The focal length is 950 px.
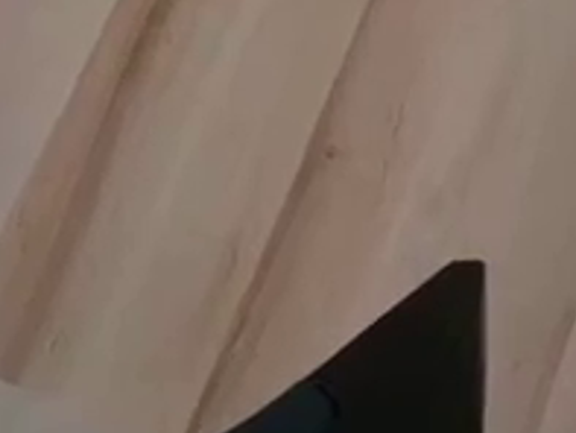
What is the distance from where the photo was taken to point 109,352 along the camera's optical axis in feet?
1.311

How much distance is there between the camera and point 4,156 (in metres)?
0.401

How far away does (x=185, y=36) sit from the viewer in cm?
41.0

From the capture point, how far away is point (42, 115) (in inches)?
15.89

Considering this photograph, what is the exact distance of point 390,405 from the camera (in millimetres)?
72

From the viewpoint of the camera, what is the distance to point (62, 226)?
0.401 m

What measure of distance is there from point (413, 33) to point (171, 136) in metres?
0.112

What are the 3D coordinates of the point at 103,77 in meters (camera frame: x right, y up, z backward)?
(-0.071, 0.056, -0.406)

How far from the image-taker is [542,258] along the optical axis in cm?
41.6

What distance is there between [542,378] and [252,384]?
12.4 centimetres

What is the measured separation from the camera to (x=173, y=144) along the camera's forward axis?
407mm

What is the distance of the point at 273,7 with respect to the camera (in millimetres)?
414

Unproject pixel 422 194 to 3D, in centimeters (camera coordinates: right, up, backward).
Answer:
(5.9, 0.9, -41.4)

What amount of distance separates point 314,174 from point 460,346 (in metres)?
0.327

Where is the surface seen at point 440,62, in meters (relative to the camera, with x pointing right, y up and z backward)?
(0.067, 0.068, -0.418)

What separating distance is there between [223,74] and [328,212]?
0.072 metres

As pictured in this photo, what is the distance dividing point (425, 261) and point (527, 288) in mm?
48
